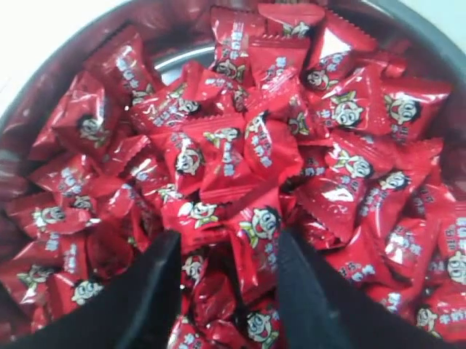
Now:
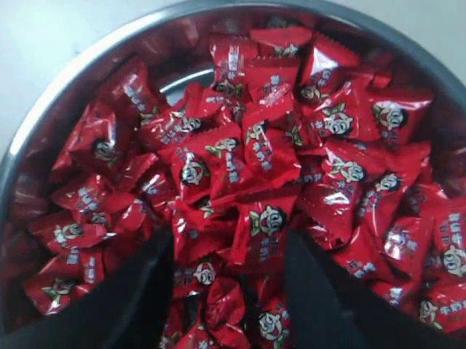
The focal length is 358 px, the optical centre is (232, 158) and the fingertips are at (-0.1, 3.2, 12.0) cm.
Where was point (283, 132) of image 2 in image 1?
[285, 123]
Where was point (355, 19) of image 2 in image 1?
out of view
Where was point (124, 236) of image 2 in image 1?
[109, 224]
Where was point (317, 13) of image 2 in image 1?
out of view
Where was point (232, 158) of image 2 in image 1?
[231, 149]
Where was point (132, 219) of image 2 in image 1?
[119, 205]
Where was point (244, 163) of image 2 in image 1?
[242, 157]
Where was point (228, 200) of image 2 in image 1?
[221, 194]
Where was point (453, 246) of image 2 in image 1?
[459, 252]
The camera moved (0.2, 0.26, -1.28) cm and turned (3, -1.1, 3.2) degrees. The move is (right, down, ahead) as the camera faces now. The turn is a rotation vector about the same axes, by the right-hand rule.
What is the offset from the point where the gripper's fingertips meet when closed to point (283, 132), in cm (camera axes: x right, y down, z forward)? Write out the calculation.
In image 1: (285, 123)
Lens distortion: small
With the camera's turn undone = (285, 123) rotated by (-3, 1.1, -3.2) degrees = (290, 139)
Shift in x = 290 − 283 = 7 px, too small to triangulate
Depth ≈ 16.7 cm
Right of the camera = (x − centre x) × depth / focal length = (283 − 232) × 16.7 / 358 = 2.4 cm
Down from the camera = (y − centre y) × depth / focal length = (132 − 158) × 16.7 / 358 = -1.2 cm
Offset = (right, down, depth) − fingertips = (2.4, -1.2, 16.7) − (-0.1, 3.2, 12.0) = (2.5, -4.4, 4.7) cm
Between the fingers? no
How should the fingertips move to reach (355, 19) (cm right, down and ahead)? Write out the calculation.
In image 1: out of view, so can't triangulate
Depth ≈ 17.0 cm
Right of the camera = (x − centre x) × depth / focal length = (355 − 232) × 17.0 / 358 = 5.8 cm
Down from the camera = (y − centre y) × depth / focal length = (19 − 158) × 17.0 / 358 = -6.6 cm
Offset = (right, down, depth) − fingertips = (5.8, -6.6, 17.0) − (-0.1, 3.2, 12.0) = (5.9, -9.8, 5.0) cm
Between the fingers? no
